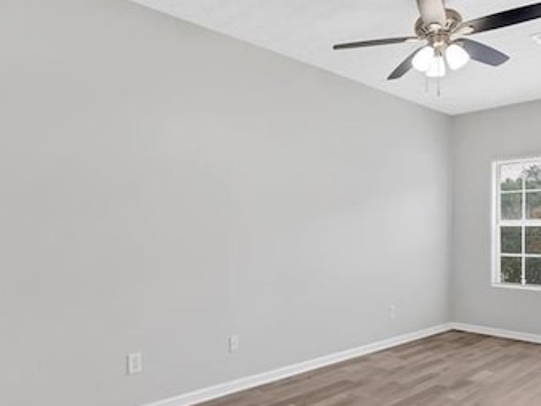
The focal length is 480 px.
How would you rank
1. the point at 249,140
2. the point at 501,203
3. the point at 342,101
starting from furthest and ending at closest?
the point at 501,203 > the point at 342,101 > the point at 249,140

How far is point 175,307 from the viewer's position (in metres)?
3.31

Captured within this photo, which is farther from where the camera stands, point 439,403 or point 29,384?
point 439,403

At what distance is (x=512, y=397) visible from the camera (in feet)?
11.3

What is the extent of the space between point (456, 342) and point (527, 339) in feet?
2.68

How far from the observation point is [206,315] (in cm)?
348

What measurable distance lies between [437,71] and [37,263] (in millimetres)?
2774

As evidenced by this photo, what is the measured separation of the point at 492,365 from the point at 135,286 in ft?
10.6

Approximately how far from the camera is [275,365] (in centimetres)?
391

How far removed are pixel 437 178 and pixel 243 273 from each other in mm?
3159

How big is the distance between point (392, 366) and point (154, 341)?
2.21 m

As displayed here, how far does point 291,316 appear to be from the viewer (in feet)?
13.3

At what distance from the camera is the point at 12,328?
8.55 ft

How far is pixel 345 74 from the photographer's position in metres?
4.61

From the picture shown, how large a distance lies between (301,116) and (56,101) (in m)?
2.09

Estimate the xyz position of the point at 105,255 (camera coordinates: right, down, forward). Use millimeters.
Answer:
(-1027, 335, 2980)

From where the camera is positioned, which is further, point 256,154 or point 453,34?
point 256,154

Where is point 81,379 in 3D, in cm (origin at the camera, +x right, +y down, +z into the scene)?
(-113, 106, 284)

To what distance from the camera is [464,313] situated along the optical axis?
228 inches

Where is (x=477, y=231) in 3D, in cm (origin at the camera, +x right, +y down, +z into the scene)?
(251, 36, 576)

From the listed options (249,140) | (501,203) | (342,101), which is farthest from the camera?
(501,203)

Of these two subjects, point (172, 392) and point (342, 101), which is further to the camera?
point (342, 101)

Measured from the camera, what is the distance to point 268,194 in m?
3.95
